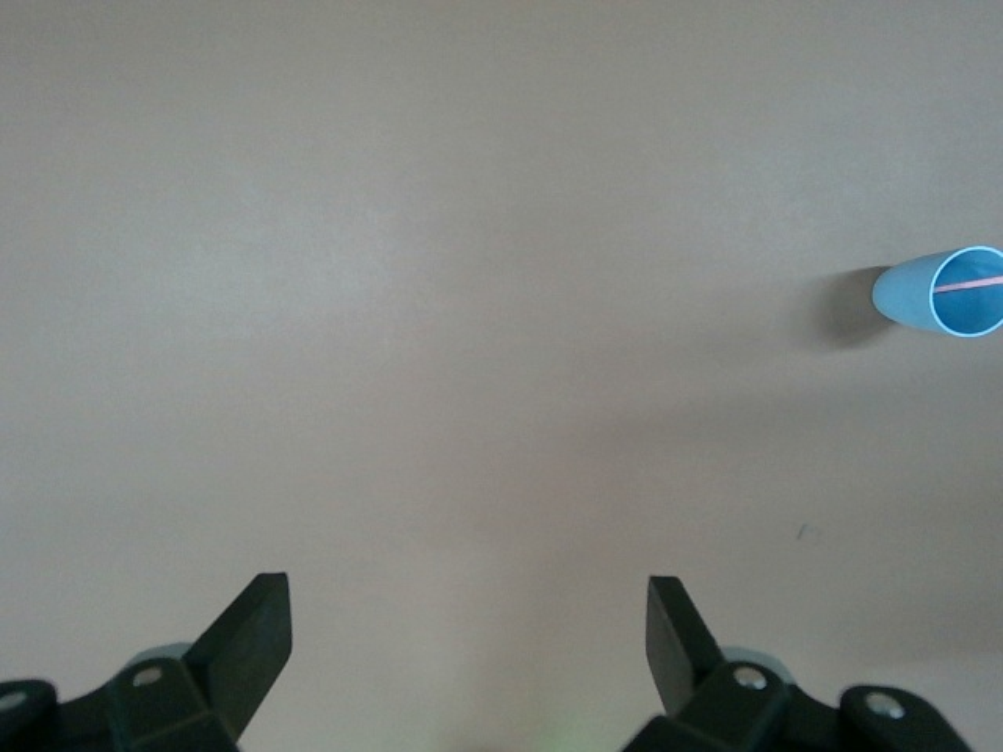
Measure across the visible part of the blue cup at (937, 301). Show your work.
Physical size: about 6.8 cm
Edges: (937, 254), (937, 331)
Size in the image = 331 - 254 = 77 px
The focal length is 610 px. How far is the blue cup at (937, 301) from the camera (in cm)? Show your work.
Distance from the camera = focal length * physical size / size in the image = 610 * 6.8 / 77 = 53.9 cm
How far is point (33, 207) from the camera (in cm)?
60.7
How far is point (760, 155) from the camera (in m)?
0.602
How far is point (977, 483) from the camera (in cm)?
65.6
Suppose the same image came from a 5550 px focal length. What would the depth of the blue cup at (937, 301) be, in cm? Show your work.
Distance from the camera = focal length * physical size / size in the image = 5550 * 6.8 / 77 = 490.1 cm
